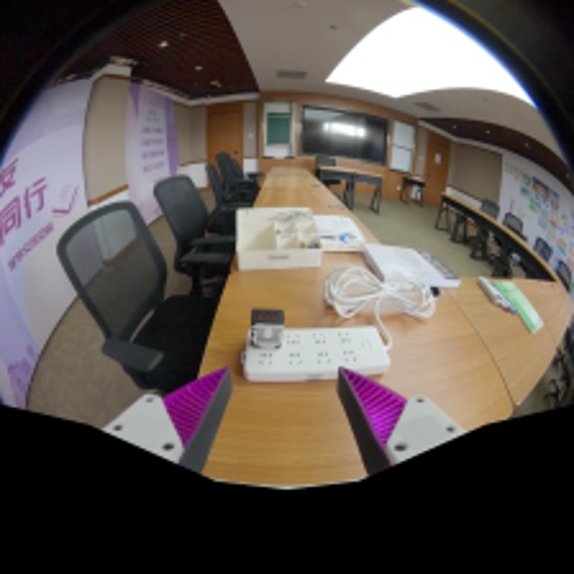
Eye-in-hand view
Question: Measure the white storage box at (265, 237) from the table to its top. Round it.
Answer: Approx. 10 centimeters

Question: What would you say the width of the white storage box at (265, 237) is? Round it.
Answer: Approx. 22 centimeters

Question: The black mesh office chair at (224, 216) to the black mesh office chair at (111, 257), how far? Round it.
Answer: Approx. 111 centimeters

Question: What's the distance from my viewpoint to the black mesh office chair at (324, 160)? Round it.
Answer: Approx. 421 centimeters

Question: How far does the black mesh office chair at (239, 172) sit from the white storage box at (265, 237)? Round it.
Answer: Approx. 255 centimeters

